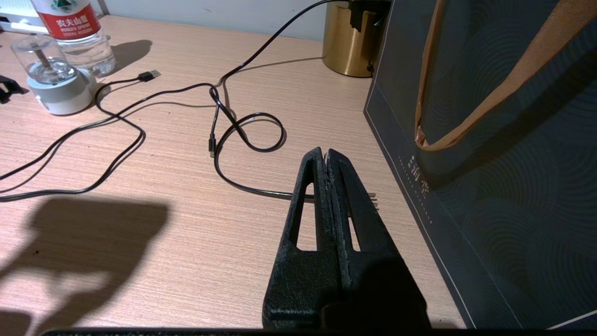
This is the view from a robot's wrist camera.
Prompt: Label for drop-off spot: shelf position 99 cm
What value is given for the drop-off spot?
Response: 99 cm

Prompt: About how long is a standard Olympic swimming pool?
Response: 50 metres

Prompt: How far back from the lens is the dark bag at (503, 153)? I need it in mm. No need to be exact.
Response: It's 212 millimetres away.

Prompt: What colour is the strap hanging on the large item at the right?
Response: Brown

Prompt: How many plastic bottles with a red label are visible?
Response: There is one bottle with a red label.

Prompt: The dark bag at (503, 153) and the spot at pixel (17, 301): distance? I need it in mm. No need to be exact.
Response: That's roughly 413 millimetres.

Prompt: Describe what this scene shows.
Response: A black two-jawed gripper reaches over a light wooden tabletop with black cables lying across it. Towards the back are a plastic bottle, a small white item with a clear top and a gold-coloured cylinder. A large dark item with a brown strap stands on the right.

